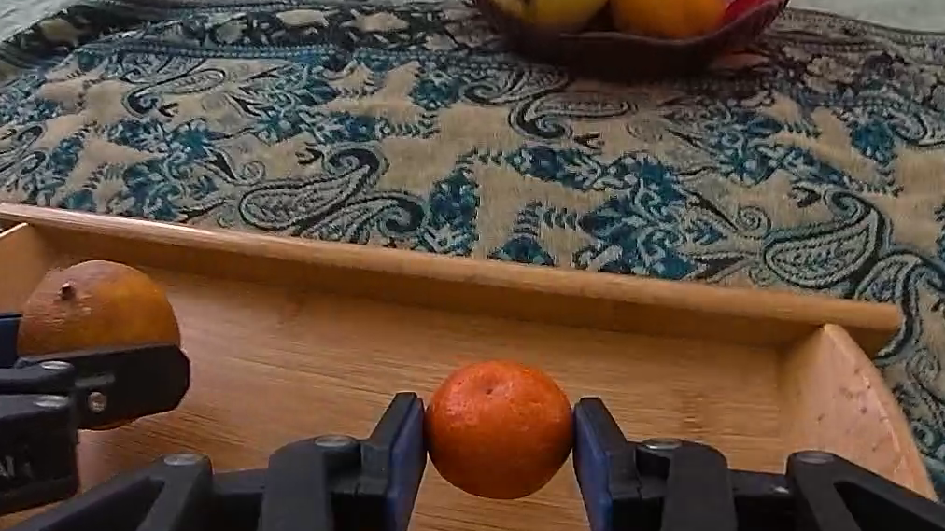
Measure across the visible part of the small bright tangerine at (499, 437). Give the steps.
Actual size ≈ 2.8 cm
Endpoints: (499, 360), (499, 500)
Size in the image = 500 − 360 = 140 px
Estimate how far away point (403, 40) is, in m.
0.401
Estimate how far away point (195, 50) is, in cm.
40.9
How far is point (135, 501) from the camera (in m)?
0.075
